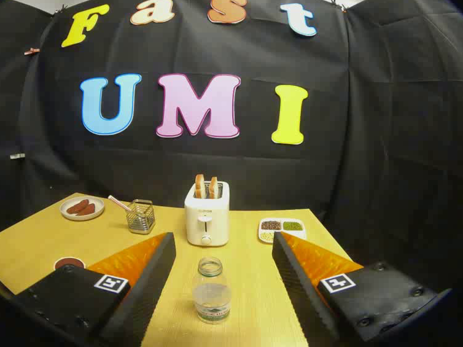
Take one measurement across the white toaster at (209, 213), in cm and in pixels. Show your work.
Physical size ≈ 11.2 cm
Edge pixels: (185, 213), (228, 213)
Apparent size = 228 - 185 = 43 px
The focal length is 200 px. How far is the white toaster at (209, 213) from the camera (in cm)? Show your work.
Distance = focal length × physical size / apparent size = 200 × 11.2 / 43 = 52.1 cm
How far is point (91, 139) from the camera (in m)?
0.80
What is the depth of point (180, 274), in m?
0.38
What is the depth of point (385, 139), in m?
0.71
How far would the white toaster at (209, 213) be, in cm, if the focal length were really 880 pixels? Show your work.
Distance = focal length × physical size / apparent size = 880 × 11.2 / 43 = 229.2 cm
